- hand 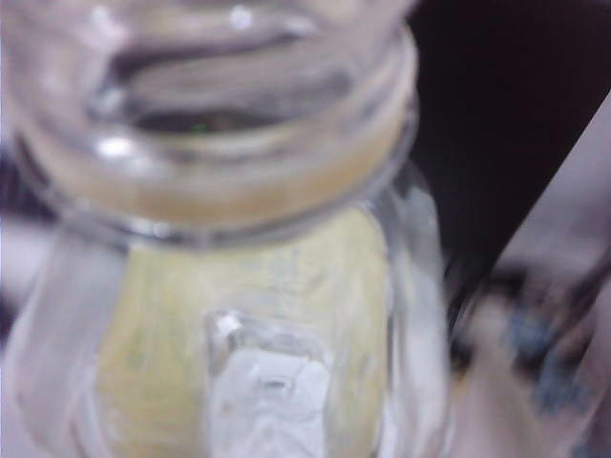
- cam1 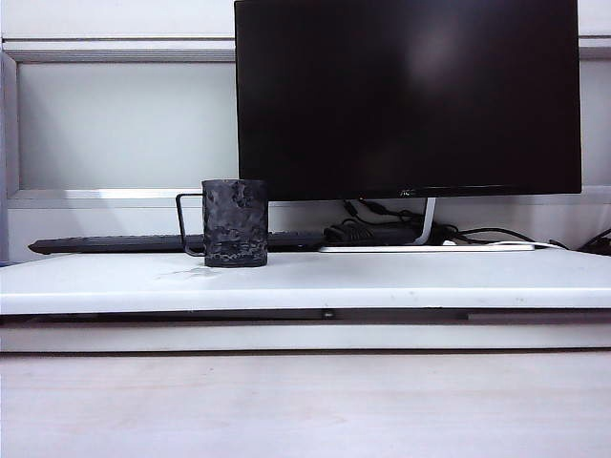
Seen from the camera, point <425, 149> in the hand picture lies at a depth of forty-one centimetres.
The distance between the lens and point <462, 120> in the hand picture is thirty-nine centimetres.
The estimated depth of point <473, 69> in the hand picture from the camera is thirty-six centimetres.
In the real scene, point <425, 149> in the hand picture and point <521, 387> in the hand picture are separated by thirty-three centimetres, point to point.
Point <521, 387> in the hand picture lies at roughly fifty-three centimetres from the camera.
